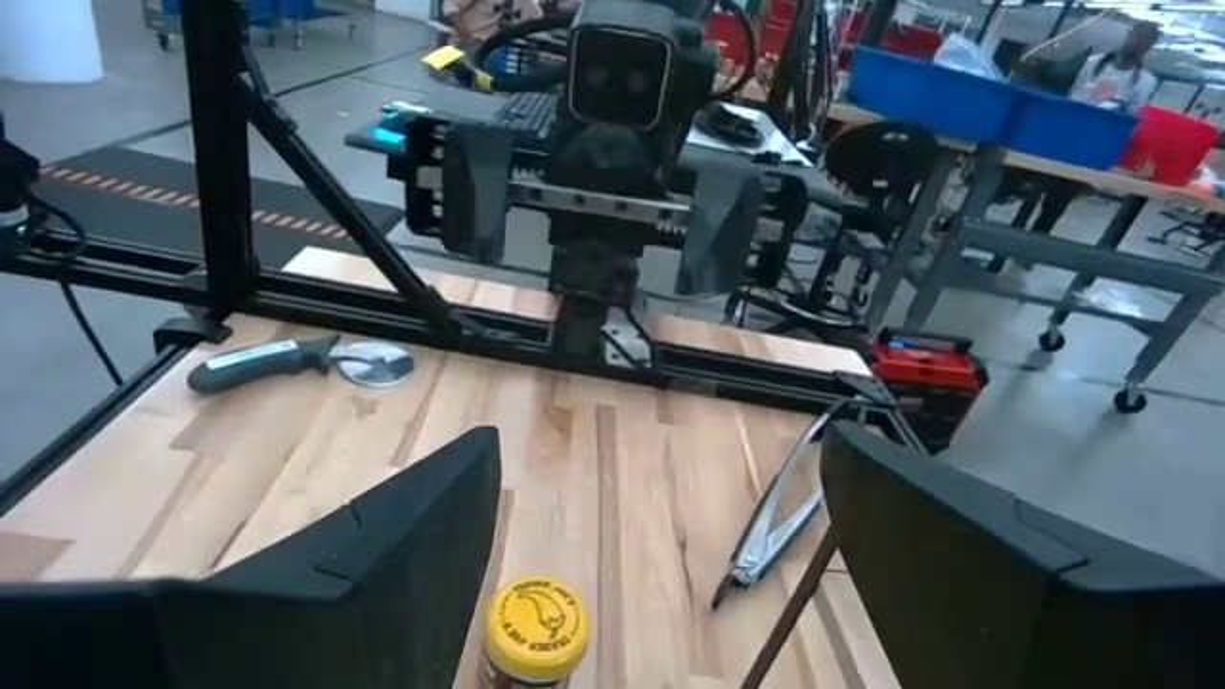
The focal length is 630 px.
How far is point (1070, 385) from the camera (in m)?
3.06
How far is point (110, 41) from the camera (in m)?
4.78
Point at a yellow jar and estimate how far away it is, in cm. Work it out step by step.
Position in the image: (538, 621)
Edge pixels: (485, 633), (588, 633)
Apparent size = 588 - 485 = 103 px
True size ≈ 4.7 cm
Distance = focal length * true size / apparent size = 630 * 4.7 / 103 = 28.7 cm
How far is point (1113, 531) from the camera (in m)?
2.10
